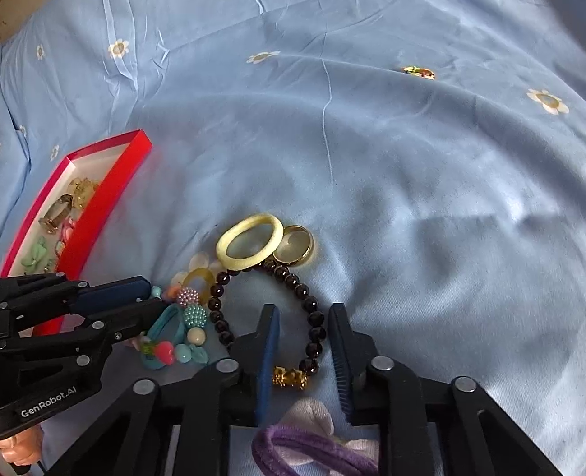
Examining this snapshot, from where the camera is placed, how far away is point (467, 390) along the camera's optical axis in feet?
0.194

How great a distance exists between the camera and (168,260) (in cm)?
17.1

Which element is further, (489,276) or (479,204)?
(479,204)

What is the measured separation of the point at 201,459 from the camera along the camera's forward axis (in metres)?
0.043

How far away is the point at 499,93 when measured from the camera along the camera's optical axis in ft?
0.539

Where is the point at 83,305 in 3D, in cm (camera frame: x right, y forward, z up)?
(-12.8, 13.0, -4.0)

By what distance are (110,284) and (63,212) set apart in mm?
217

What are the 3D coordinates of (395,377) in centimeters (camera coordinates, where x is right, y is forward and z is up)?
(2.9, 6.9, -4.0)

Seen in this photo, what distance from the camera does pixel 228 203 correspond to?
0.181m

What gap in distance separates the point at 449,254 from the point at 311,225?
73mm

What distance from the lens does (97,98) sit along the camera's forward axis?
1.366ft

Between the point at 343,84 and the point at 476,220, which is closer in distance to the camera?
the point at 476,220

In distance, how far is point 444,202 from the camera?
130 mm

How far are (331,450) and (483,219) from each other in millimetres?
127

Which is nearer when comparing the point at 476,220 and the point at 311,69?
the point at 476,220

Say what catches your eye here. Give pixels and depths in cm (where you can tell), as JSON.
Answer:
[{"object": "dark bead bracelet", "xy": [313, 320]}, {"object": "purple hair tie", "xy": [318, 473]}, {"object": "blue bedsheet", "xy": [431, 180], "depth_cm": 13.7}]

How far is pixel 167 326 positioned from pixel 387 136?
173mm

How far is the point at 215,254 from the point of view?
16.2cm
